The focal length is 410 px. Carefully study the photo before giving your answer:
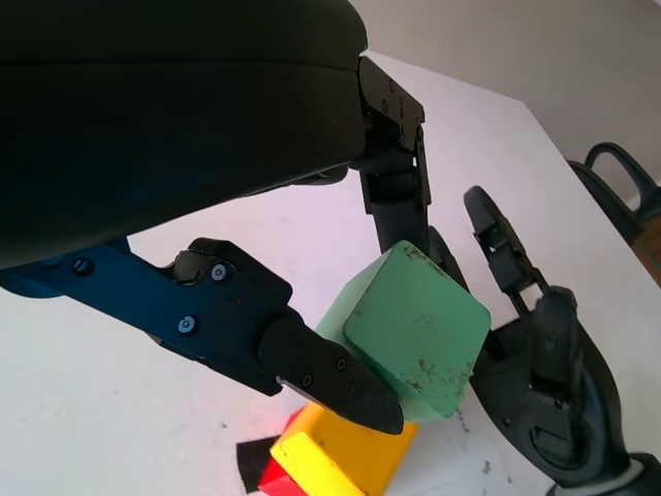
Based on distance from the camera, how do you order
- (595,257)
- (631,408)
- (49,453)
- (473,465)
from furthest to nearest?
(595,257), (631,408), (473,465), (49,453)

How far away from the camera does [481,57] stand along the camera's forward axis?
750 millimetres

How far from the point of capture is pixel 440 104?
0.689 meters

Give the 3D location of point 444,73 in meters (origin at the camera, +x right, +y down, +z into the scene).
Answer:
(0.218, -0.324, 0.766)

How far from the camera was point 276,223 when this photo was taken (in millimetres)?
341

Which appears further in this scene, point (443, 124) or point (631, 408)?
point (443, 124)

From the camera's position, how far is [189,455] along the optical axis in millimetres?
229

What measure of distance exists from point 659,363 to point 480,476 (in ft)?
1.282

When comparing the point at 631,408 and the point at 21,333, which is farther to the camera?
the point at 631,408

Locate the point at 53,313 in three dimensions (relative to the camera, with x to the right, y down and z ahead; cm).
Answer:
(-16.5, 4.1, 23.9)

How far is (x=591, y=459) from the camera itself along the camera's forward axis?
0.671 feet

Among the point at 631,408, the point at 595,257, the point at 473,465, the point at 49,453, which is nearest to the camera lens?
the point at 49,453

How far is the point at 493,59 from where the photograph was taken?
0.759 meters

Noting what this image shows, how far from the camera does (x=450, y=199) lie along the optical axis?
527mm

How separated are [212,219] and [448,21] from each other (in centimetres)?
56.8

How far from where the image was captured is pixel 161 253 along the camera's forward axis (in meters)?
0.288

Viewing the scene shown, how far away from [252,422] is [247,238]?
0.136 meters

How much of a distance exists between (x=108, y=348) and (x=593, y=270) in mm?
630

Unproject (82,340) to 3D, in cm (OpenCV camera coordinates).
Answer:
(-14.7, 5.7, 23.8)

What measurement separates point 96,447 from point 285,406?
0.109m

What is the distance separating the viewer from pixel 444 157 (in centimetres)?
58.4

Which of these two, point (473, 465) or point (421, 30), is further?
point (421, 30)

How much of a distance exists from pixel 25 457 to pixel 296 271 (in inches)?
7.69
